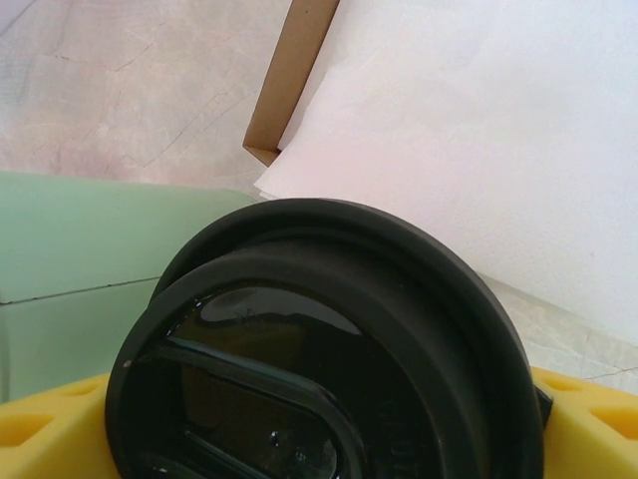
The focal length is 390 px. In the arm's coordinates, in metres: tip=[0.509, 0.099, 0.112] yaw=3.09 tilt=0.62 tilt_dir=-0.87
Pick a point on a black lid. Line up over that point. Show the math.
Black lid: pixel (329, 349)
Spot straight below the gripper: (320, 388)
Gap right in the picture ≈ 0.013 m
Gap up in the picture ≈ 0.017 m
Picture right, in the arm's axes = (cos(yaw), sin(yaw)) = (cos(3.09), sin(3.09)) = (-0.999, 0.052)
Picture up, in the arm's axes = (-sin(yaw), cos(yaw)) = (-0.052, -0.999)
Move = gap right * picture right + gap up * picture up = 0.013 * (-0.999, 0.052) + 0.017 * (-0.052, -0.999) = (-0.014, -0.016) m
Goal = tip + move = (0.509, 0.099) + (-0.014, -0.016) = (0.495, 0.083) m
Distance to move = sqrt((-0.014)^2 + (-0.016)^2) = 0.021 m
Lined up before the move (within 0.02 m)? 0.021 >= 0.02, so no
